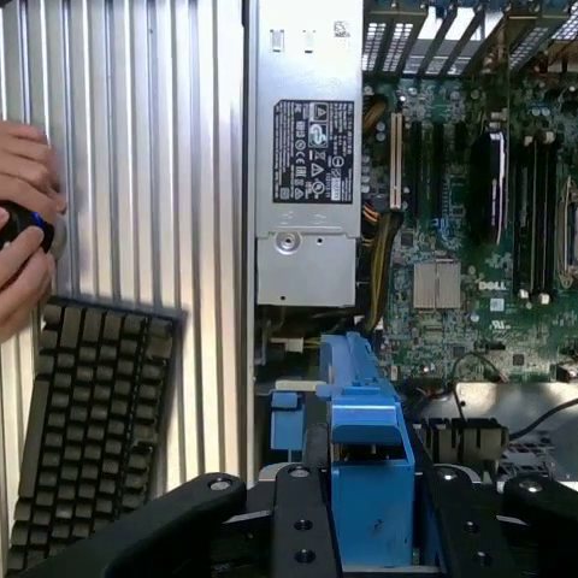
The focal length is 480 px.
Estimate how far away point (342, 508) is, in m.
0.116
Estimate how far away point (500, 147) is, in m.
0.376
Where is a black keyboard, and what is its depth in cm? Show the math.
Position in the image: (90, 423)
Opposite edges: (27, 434), (154, 454)
Span in pixels = √((154 − 27)² + (454 − 434)²) = 129 px
Real span ≈ 11.9 cm
Depth = focal length × real span / span in pixels = 480 × 11.9 / 129 = 44.3 cm
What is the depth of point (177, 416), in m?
0.476
